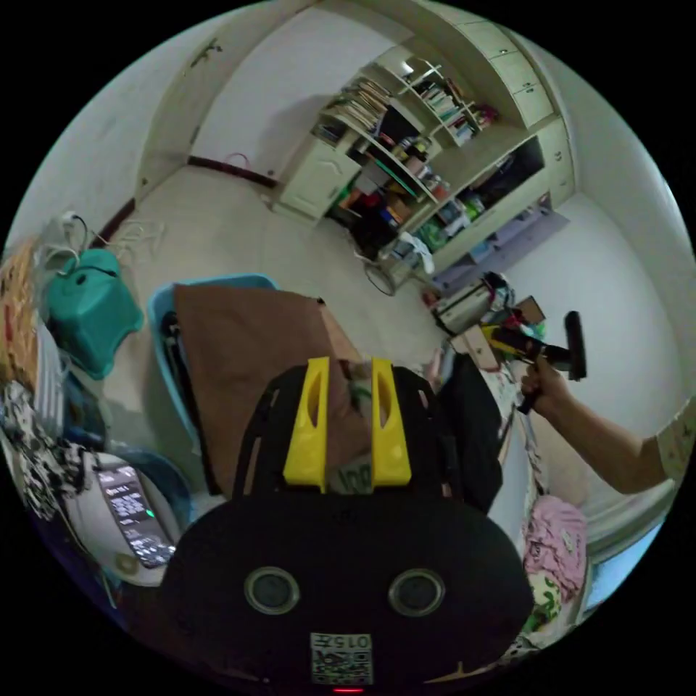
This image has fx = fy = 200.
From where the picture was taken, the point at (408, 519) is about 0.043 m away.
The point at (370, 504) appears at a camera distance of 0.047 m.
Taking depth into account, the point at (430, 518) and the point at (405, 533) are 0.008 m apart.
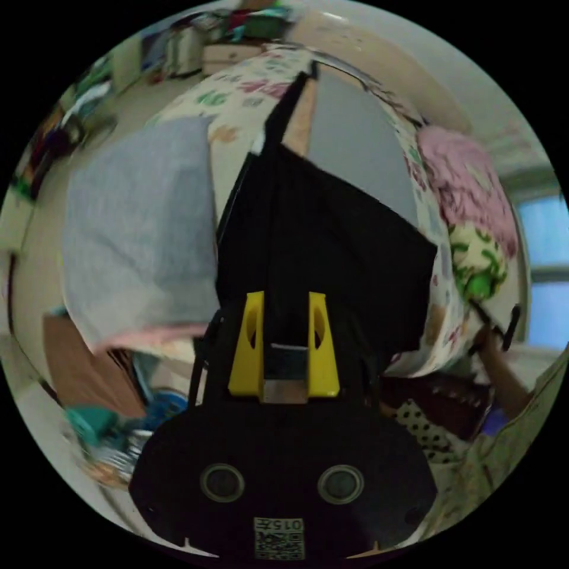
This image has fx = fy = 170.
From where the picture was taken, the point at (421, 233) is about 0.440 m away.
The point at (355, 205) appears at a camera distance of 0.337 m.
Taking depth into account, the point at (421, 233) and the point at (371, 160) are 0.295 m apart.
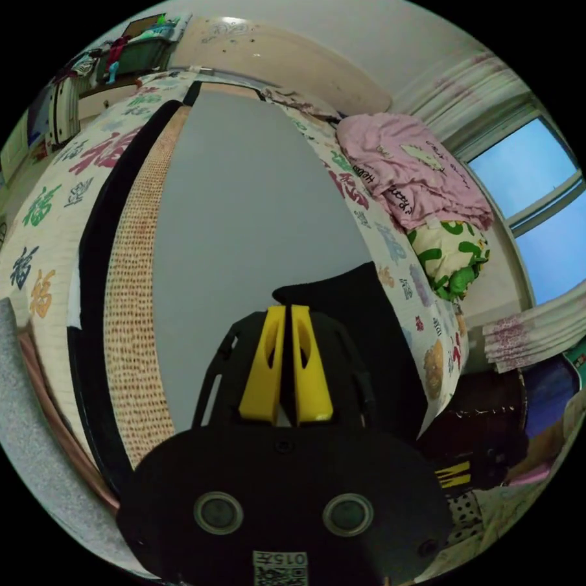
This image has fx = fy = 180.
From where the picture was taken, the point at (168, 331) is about 0.169 m away.
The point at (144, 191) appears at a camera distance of 0.201 m.
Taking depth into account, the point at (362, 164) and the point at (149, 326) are 0.877 m apart.
